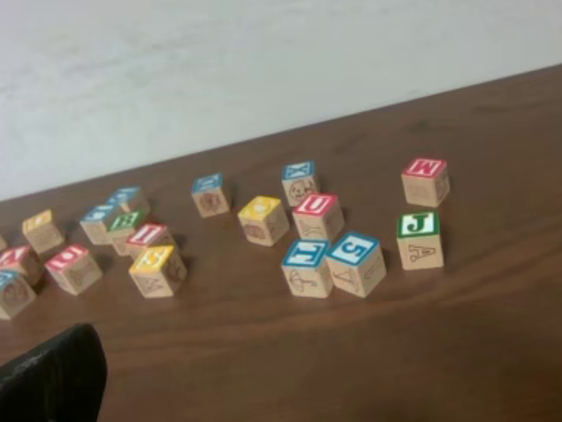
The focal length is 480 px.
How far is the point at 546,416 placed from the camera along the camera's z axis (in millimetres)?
233

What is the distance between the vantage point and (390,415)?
263mm

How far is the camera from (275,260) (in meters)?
0.407

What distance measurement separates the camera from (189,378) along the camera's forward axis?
1.091ft

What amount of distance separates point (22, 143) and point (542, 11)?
67.4 cm

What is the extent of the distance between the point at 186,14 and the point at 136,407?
422 millimetres

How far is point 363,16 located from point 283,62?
0.110 metres

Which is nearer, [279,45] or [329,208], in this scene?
[329,208]

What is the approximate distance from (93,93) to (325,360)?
46.8 cm

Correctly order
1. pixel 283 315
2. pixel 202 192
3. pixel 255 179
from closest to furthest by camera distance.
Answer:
pixel 283 315 → pixel 202 192 → pixel 255 179

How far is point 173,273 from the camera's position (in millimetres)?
410

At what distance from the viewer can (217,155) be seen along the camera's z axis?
62.5cm

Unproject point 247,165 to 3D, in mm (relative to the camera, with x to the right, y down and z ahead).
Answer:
(-38, -54, 571)

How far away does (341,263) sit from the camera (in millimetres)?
333

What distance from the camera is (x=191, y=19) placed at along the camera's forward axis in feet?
1.834

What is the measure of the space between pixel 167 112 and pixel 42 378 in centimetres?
57.1

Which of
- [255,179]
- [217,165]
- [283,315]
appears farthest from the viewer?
[217,165]

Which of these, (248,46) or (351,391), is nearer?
(351,391)

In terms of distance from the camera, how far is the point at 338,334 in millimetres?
321

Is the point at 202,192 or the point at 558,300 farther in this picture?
the point at 202,192

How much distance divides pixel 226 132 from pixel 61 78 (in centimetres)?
20.6

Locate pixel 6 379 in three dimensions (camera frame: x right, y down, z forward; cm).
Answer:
(-4.1, 2.5, 7.7)

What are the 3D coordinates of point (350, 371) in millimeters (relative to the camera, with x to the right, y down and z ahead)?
(43, 98, 295)
